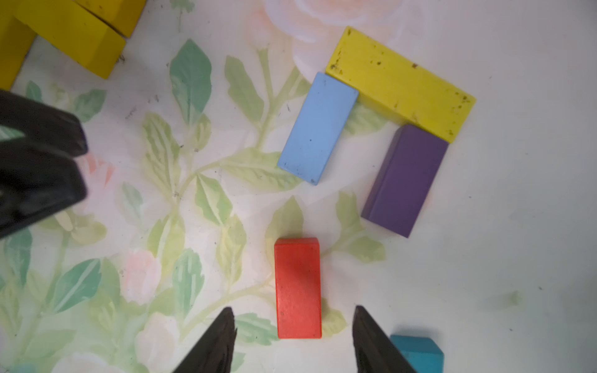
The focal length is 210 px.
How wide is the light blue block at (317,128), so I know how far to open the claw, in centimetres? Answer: I'd put it at 2.8 centimetres.
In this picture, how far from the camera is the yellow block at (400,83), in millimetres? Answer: That's 126 millimetres.
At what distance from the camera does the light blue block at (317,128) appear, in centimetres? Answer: The light blue block at (317,128) sits about 13.0 centimetres away.
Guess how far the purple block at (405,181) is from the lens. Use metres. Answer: Looks like 0.129 metres.
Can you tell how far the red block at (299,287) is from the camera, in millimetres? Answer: Approximately 133 millimetres.
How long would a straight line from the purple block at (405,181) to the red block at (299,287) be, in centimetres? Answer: It's about 9.0 centimetres.
